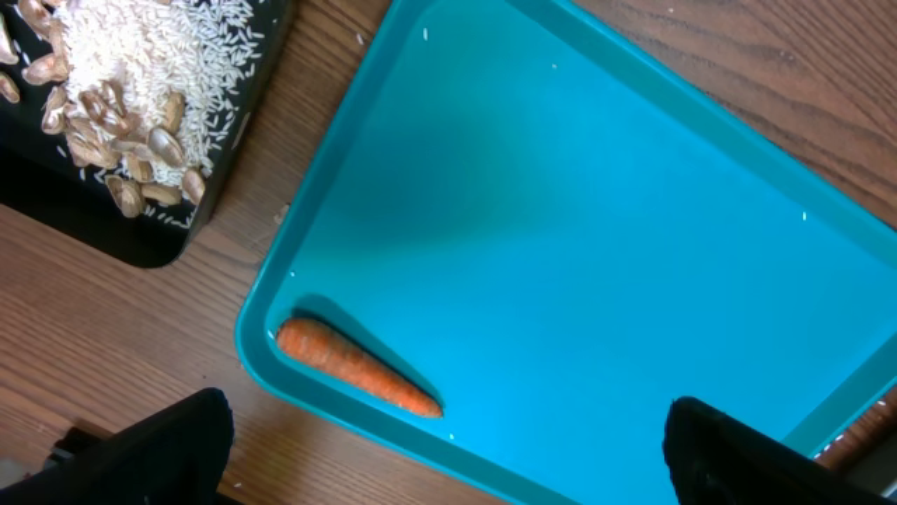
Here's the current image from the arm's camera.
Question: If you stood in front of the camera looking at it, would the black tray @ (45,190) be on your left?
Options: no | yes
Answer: no

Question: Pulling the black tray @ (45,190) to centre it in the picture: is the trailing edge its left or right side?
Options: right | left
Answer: left

